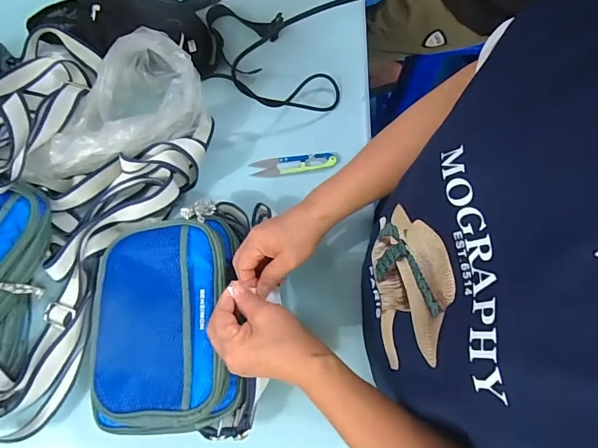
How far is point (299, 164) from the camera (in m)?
0.564
